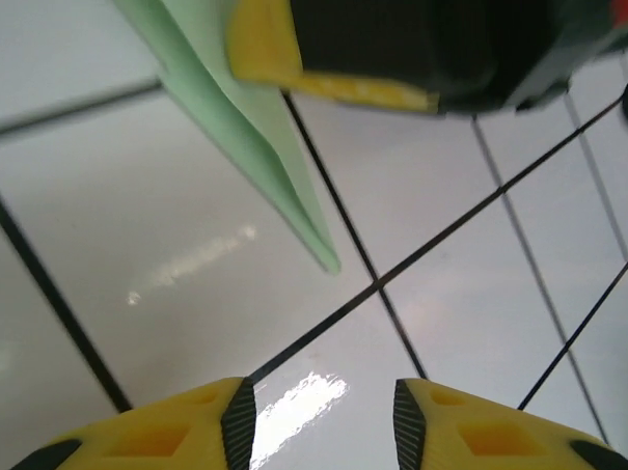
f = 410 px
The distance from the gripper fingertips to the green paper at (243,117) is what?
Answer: About 4.0 inches straight-line.
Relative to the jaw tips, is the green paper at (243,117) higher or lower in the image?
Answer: In the image, the green paper at (243,117) appears higher than the jaw tips.
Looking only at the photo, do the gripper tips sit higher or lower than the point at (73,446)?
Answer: The gripper tips are higher in the photo.
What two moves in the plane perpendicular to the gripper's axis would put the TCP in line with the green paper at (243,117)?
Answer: Move the gripper 1.1 inches left and 1.9 inches up.
